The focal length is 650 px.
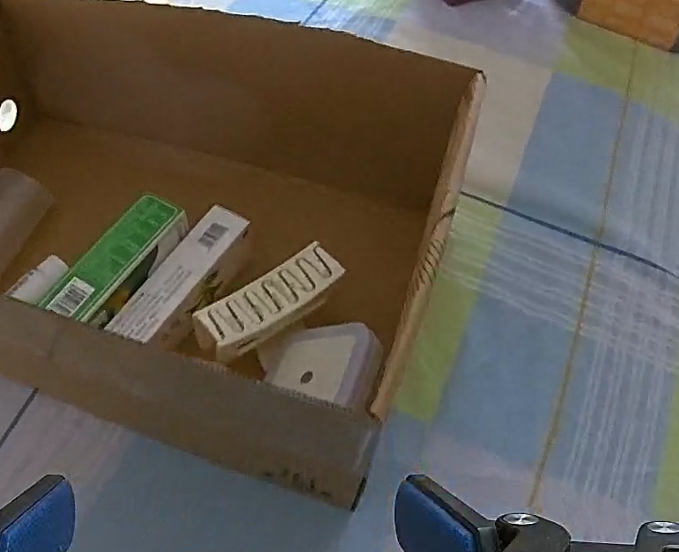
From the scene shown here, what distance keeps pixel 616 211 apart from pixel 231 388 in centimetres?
34.3

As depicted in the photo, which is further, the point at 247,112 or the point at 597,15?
the point at 597,15

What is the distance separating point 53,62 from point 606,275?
16.44 inches

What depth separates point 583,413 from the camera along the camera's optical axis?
1.226ft

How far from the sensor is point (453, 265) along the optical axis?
16.85 inches

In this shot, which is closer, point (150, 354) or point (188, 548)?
point (150, 354)

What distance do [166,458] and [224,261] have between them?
0.388 feet

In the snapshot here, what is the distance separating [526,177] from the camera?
1.559 feet

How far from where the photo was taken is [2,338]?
29.8 cm

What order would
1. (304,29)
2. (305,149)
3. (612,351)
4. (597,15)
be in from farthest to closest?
(597,15) > (305,149) > (612,351) > (304,29)

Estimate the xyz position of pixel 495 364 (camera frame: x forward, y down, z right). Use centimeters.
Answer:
(39.0, 5.2, 9.5)

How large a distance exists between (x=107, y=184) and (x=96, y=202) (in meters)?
0.018

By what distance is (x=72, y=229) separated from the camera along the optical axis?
43.0 centimetres

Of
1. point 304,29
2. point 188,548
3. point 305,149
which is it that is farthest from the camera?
point 305,149

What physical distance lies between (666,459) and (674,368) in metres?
0.064

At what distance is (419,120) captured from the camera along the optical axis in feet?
1.252

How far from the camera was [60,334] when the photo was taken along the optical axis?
262mm

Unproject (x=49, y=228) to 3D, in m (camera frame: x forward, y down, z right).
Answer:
(0.430, -0.036, -0.201)

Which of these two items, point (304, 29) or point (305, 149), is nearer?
point (304, 29)

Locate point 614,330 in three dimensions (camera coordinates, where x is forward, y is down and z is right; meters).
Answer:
(0.407, 0.032, 0.182)

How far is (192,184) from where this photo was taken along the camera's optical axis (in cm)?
45.3

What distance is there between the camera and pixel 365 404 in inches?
12.38

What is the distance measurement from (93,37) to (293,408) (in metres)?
0.301
